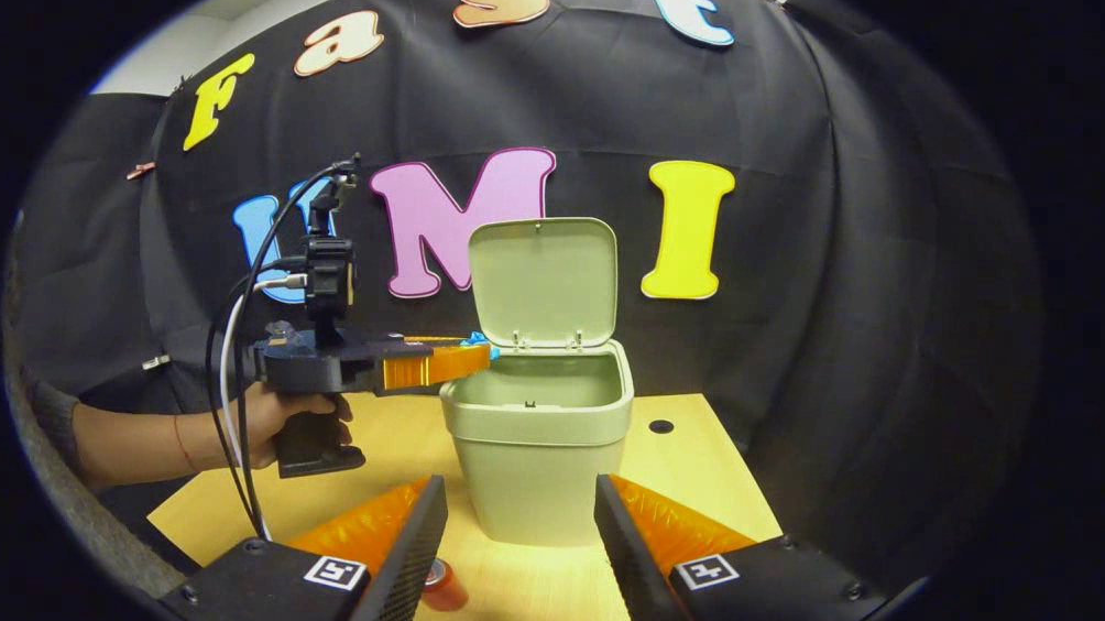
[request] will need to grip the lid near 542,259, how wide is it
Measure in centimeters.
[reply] Roughly 19.3 centimeters
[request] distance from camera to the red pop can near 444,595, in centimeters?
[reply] Roughly 27.1 centimeters
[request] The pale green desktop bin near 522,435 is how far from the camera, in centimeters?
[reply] Roughly 33.2 centimeters
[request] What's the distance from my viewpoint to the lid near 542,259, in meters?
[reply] Roughly 0.446 meters
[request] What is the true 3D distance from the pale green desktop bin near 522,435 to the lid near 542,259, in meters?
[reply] Roughly 0.250 meters
